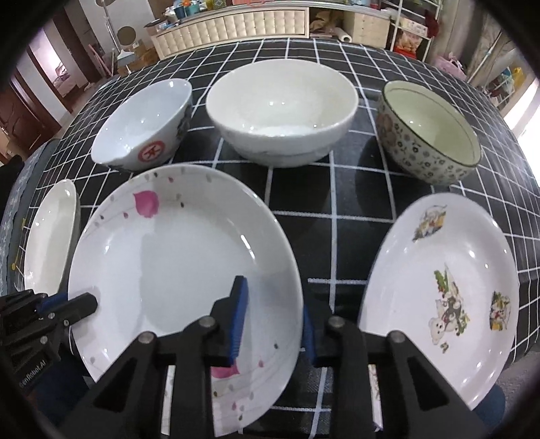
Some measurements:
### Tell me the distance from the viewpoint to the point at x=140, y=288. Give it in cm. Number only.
13.1

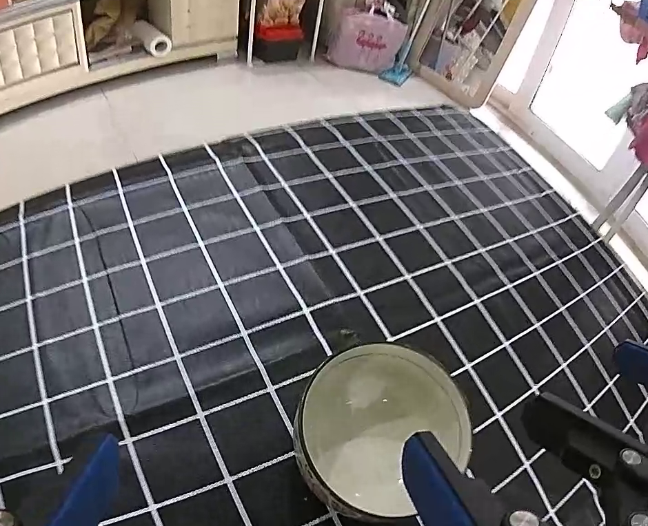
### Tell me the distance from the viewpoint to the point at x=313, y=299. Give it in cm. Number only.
32.9

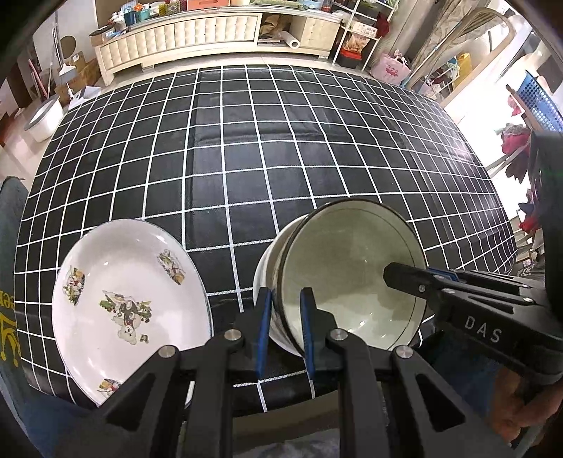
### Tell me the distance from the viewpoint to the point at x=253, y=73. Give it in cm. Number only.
34.3

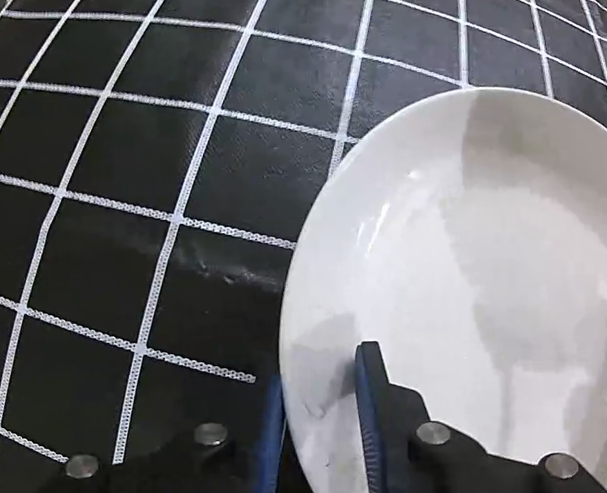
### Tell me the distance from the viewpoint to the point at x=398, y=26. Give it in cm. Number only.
18.2

